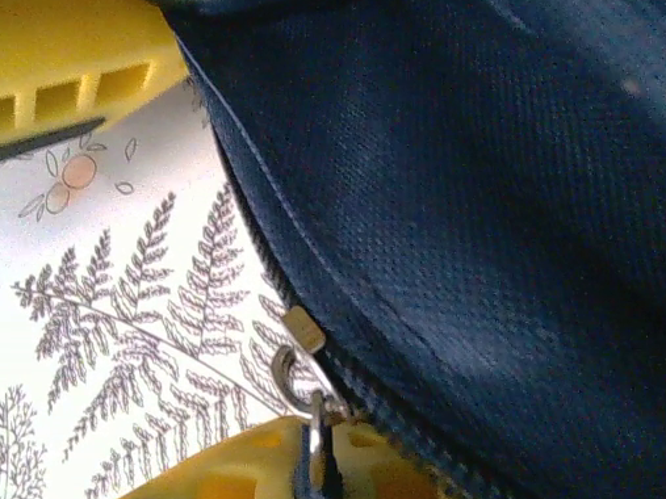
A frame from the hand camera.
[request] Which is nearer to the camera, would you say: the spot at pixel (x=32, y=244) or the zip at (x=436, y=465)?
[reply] That would be the zip at (x=436, y=465).
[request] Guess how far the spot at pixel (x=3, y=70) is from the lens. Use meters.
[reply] The camera is 0.072 m from the spot at pixel (x=3, y=70).
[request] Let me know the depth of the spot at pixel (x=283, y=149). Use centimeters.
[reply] The spot at pixel (x=283, y=149) sits about 9.9 cm away.
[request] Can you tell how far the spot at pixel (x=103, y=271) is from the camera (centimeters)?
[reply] Roughly 13.0 cm from the viewpoint.
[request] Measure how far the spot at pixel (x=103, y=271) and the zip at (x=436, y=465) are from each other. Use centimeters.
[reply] Looks like 9.8 cm.
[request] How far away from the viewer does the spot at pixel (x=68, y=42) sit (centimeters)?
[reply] I'd say 7.8 cm.
